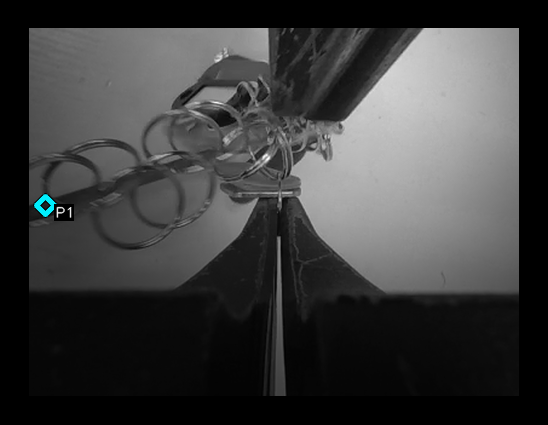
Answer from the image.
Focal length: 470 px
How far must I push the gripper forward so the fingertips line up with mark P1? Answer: 0.9 in
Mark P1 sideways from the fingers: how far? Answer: 3.8 in to the left
